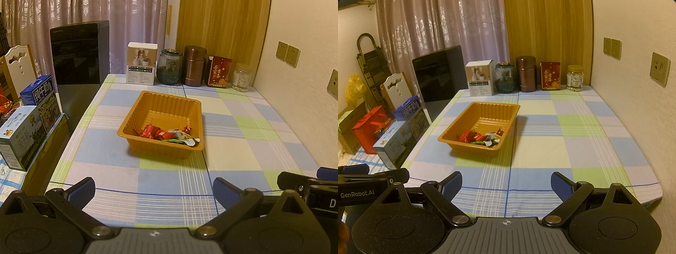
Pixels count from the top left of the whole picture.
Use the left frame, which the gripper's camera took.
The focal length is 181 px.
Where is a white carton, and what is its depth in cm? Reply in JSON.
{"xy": [141, 67], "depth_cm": 78.0}
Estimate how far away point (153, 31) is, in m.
1.511
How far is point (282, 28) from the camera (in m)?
0.601
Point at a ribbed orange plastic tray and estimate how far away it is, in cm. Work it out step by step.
Position in the image: (134, 120)
Edges: (124, 118), (203, 131)
Apparent size = sqrt((203 - 124)^2 + (131 - 118)^2) = 80 px
Physical size ≈ 21.5 cm
Distance from the camera = focal length * physical size / apparent size = 181 * 21.5 / 80 = 48.6 cm
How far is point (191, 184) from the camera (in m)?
0.409
